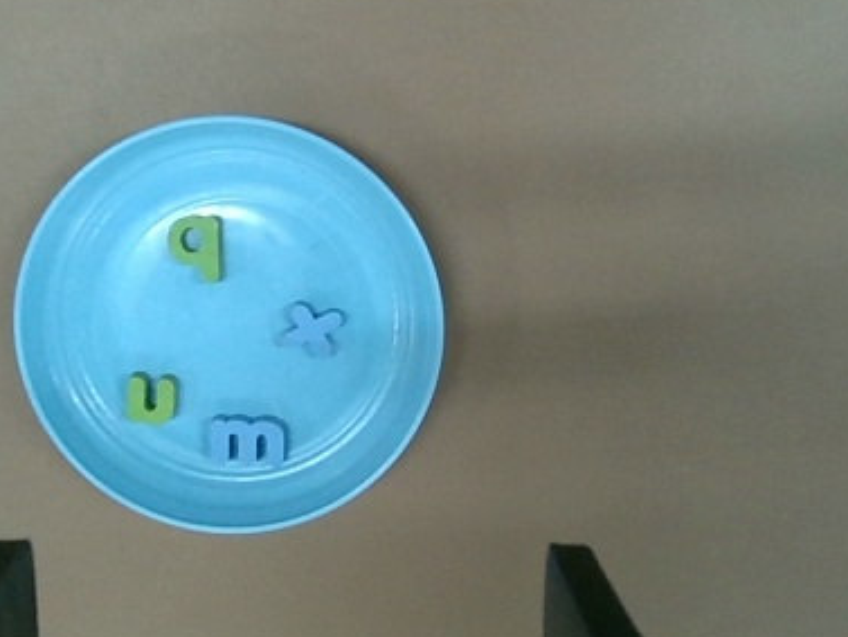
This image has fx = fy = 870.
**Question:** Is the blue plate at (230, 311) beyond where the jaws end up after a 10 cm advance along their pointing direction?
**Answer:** Yes

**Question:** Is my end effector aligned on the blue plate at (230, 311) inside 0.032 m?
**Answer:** No

